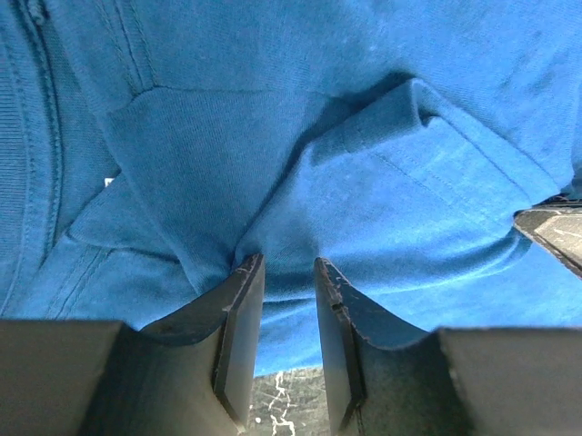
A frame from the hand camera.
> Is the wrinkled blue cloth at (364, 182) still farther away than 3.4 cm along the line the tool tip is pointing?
Nope.
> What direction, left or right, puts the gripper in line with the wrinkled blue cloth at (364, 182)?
Right.
